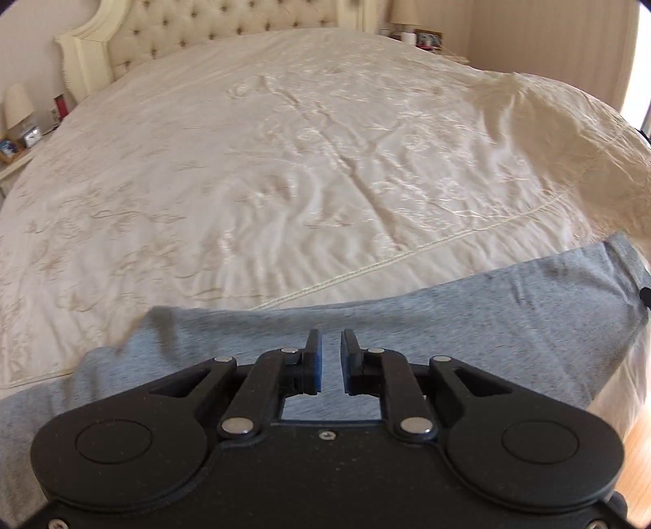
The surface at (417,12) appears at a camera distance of 1.42 m.
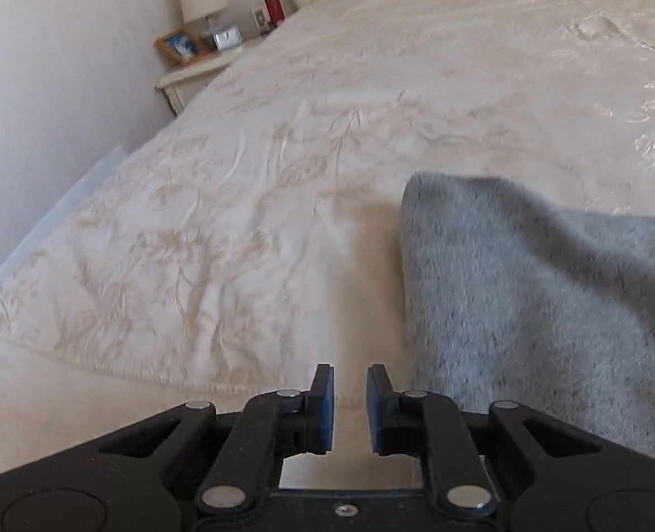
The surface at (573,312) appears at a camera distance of 0.16 m.
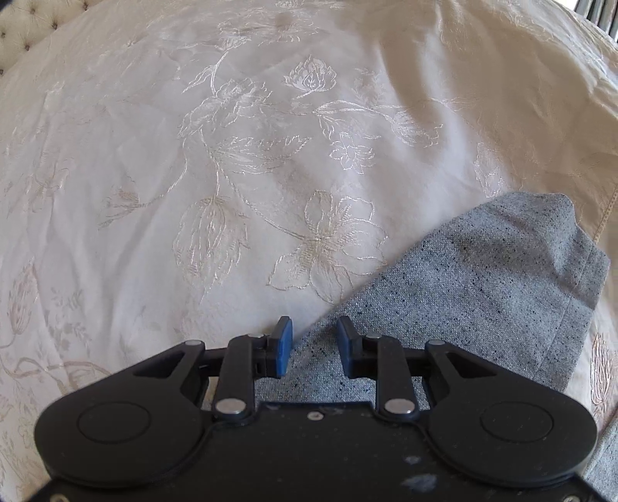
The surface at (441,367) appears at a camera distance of 0.07 m.
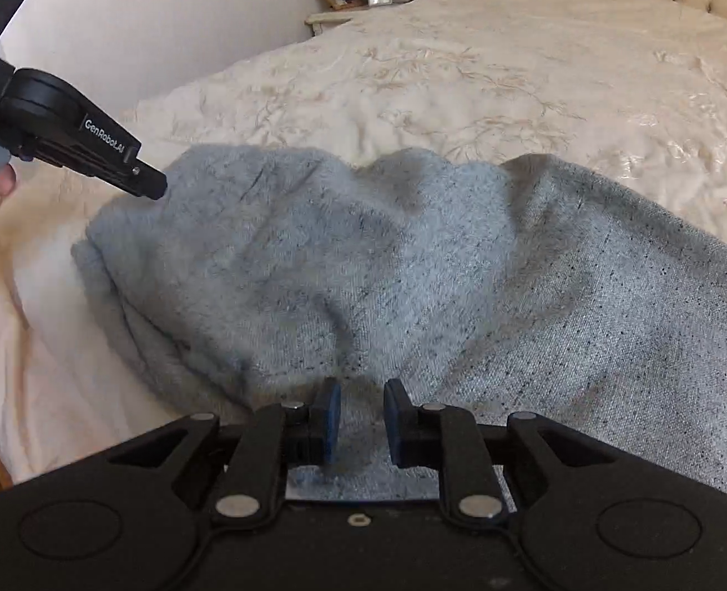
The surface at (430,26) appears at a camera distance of 0.78 m.
